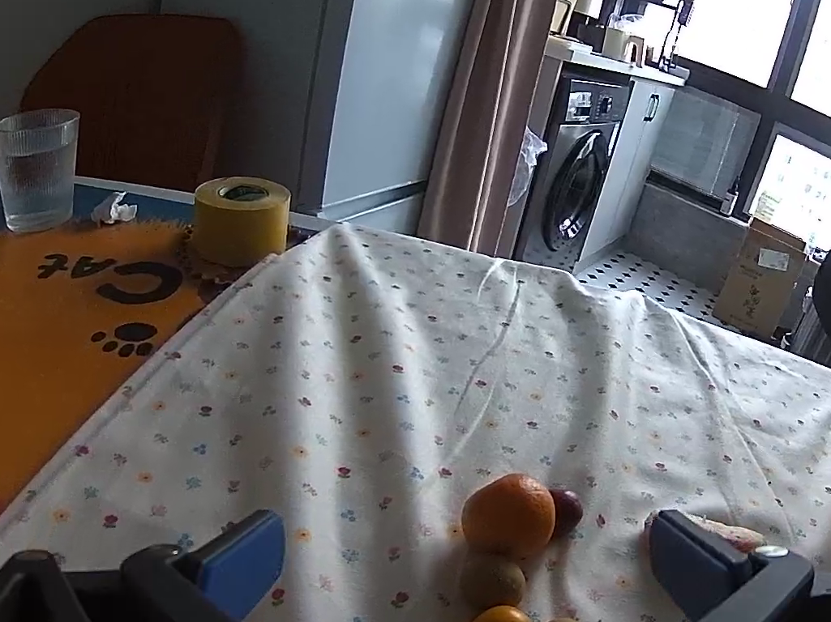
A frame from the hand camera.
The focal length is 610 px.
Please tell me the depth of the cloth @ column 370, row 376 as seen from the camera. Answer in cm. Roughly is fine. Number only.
36
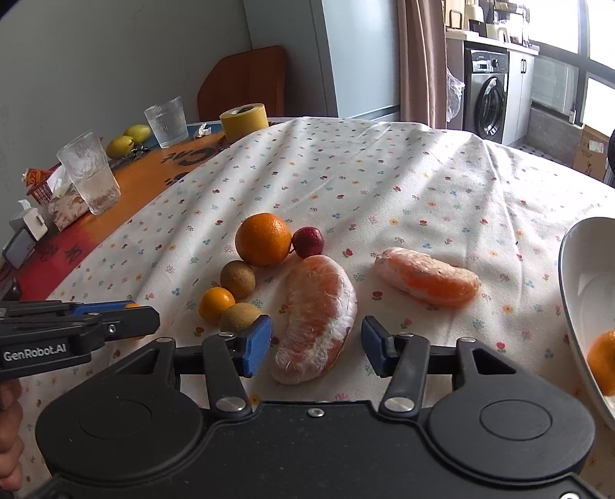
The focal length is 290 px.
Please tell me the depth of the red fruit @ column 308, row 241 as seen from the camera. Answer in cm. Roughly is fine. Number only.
21
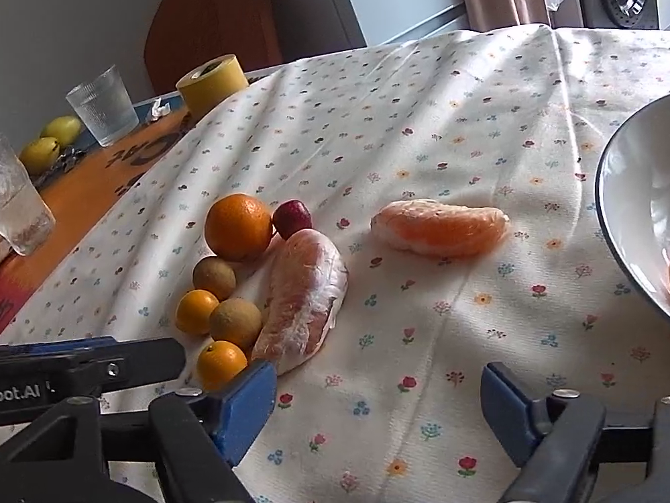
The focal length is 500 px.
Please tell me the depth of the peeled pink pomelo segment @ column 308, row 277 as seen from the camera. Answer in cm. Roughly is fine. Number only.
25
